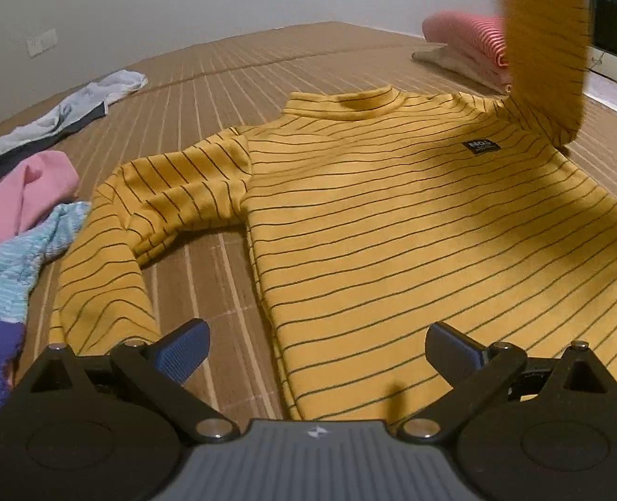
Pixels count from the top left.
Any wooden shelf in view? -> no
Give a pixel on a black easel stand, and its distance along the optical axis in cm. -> no black easel stand visible
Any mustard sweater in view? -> yes
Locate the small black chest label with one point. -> (482, 146)
